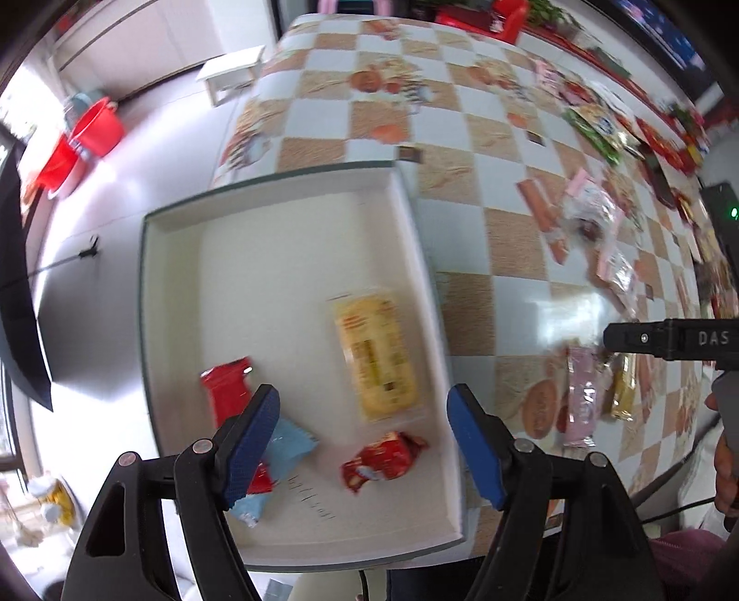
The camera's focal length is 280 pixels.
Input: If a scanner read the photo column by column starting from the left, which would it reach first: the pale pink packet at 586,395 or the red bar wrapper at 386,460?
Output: The red bar wrapper
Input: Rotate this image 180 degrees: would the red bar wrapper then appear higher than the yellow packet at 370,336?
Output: Yes
